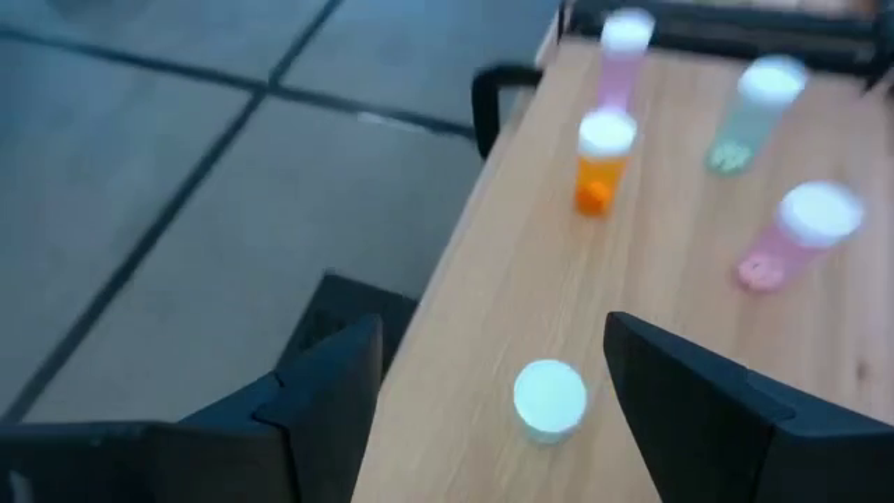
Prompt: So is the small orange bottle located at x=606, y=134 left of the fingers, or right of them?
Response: right

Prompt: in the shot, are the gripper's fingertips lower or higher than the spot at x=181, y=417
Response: Higher

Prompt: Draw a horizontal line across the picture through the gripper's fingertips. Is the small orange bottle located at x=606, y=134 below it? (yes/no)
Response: No

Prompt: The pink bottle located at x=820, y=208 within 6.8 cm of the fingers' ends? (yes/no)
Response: No

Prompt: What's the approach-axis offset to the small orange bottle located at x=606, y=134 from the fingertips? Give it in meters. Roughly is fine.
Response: 0.13

